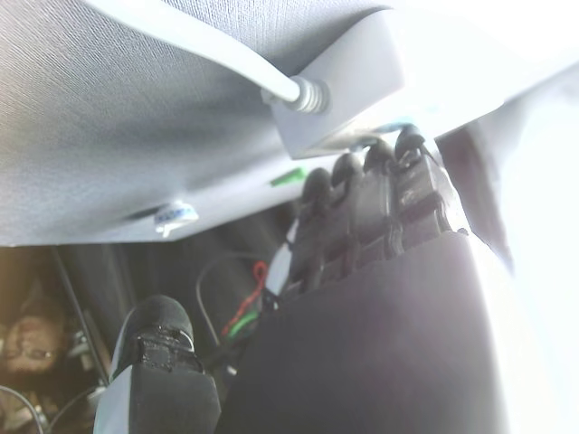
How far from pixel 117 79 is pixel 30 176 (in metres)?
0.08

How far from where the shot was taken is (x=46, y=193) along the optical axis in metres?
0.15

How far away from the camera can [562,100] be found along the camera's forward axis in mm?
427

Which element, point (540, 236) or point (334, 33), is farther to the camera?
point (540, 236)

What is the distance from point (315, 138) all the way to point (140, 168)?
0.11m

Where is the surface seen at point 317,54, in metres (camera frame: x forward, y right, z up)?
(0.109, 0.003, 0.065)

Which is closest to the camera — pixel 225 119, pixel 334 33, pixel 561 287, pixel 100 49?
pixel 100 49

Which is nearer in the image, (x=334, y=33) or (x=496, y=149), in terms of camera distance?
(x=334, y=33)

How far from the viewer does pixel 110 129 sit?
112 millimetres

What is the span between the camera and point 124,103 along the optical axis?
99 millimetres

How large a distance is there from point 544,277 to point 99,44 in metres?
0.69

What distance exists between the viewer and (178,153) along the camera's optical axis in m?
0.16

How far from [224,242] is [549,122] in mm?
650

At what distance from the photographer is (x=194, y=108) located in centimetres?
12.0

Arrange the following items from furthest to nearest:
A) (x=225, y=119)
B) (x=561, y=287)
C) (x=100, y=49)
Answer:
(x=561, y=287), (x=225, y=119), (x=100, y=49)

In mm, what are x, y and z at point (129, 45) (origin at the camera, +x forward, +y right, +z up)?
(75, -46, 47)

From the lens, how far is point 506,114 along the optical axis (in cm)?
50.1

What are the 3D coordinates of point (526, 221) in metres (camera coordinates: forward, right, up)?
(0.547, 0.399, 0.016)

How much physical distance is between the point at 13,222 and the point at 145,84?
149 mm

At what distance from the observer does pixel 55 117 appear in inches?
3.64

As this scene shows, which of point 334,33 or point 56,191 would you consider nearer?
point 334,33

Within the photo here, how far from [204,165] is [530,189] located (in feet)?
1.84

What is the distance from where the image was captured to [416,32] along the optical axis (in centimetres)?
9.8
